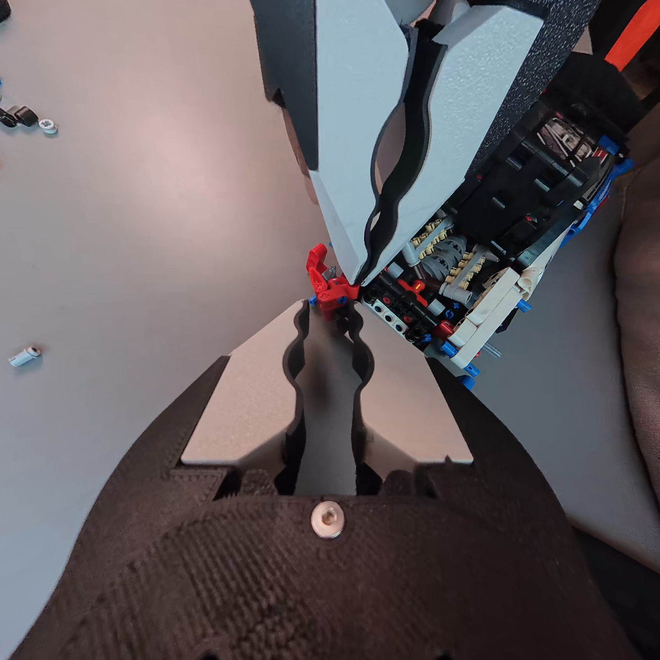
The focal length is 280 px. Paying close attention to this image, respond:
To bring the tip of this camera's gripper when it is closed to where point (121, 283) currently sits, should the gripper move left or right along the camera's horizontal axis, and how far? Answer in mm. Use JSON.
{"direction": "left", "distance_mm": 115}

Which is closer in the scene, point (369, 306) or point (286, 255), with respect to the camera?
point (369, 306)

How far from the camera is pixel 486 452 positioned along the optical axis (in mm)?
66

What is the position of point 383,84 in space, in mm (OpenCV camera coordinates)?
(15, -69, 78)

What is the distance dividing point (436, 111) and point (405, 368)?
0.265 feet

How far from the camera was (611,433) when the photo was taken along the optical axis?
0.189 meters

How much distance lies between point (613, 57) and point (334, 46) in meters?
2.894

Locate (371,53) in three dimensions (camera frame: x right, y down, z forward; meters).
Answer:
(0.011, -0.072, 0.072)

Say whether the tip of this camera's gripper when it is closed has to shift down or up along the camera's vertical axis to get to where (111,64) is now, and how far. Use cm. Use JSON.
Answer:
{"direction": "up", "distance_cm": 17.5}

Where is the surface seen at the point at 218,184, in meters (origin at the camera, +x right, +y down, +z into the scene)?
(-0.075, -0.098, 0.186)

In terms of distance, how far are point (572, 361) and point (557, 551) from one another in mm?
205

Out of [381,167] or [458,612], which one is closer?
[458,612]

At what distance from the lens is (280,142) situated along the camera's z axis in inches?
8.22

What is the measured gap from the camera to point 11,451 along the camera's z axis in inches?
4.74

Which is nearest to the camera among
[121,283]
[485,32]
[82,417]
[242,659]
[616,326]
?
[242,659]

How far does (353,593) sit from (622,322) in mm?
282

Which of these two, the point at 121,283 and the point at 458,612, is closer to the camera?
the point at 458,612

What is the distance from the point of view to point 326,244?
189mm

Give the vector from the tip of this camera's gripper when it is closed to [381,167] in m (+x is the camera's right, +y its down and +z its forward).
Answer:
(0.036, -0.100, 0.042)

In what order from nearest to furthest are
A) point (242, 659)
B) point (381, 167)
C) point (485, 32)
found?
point (242, 659) < point (485, 32) < point (381, 167)

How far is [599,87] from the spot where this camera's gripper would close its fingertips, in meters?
0.419

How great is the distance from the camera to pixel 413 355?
0.096 m

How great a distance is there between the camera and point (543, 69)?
0.270 feet

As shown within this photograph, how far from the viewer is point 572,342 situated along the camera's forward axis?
0.207 m

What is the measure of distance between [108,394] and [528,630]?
0.548 feet

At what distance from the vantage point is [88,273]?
0.494 ft

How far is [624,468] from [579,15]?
242 mm
